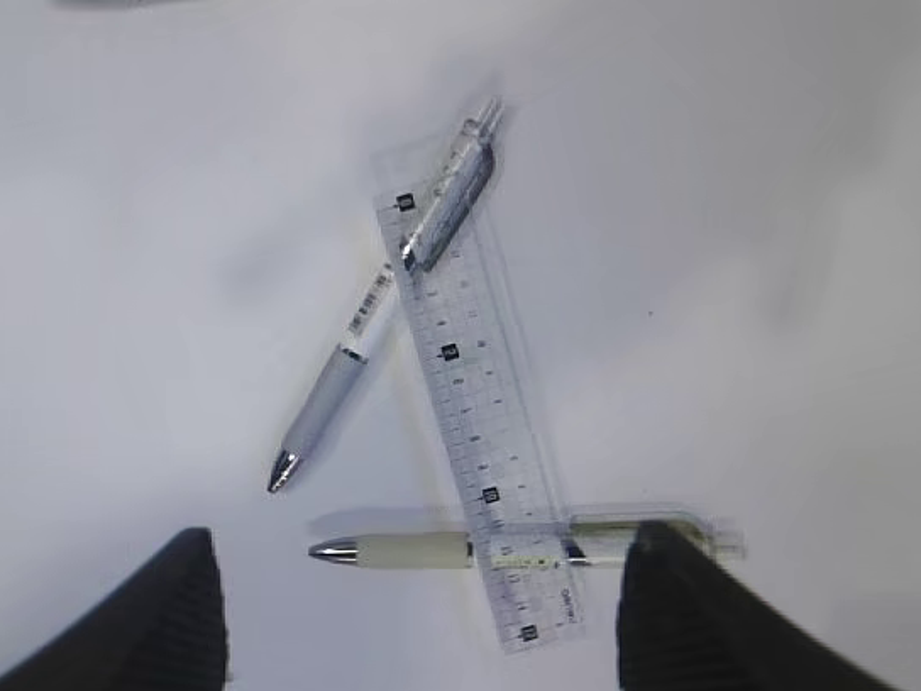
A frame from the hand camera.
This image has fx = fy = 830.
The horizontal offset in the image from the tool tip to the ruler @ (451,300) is 0.5 in to the right.
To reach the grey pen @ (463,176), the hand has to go right.
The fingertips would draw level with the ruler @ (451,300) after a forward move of 6.1 in.
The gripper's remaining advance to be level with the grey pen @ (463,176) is 6.7 in.
